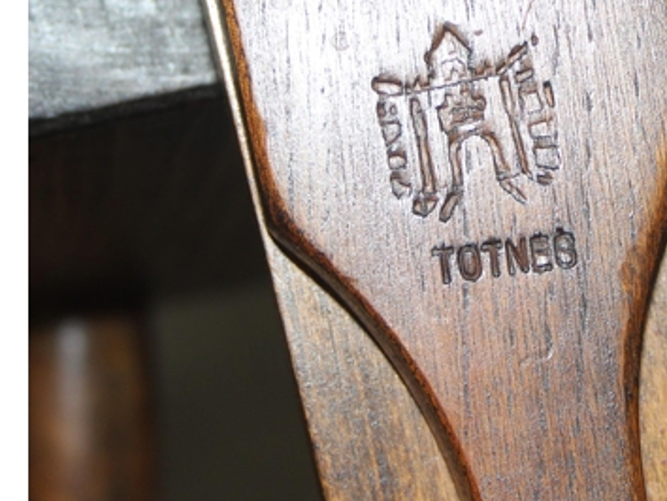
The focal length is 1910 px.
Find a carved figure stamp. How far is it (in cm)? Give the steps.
Pixel: (466, 119)
Edges: (385, 145), (553, 98)
Span in pixels = sqrt((553 - 385)^2 + (145 - 98)^2) = 174 px
True span ≈ 1.9 cm
Depth = focal length * true span / span in pixels = 1910 * 1.9 / 174 = 20.9 cm
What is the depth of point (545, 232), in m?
0.203
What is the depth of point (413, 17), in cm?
20.6
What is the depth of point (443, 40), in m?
0.206
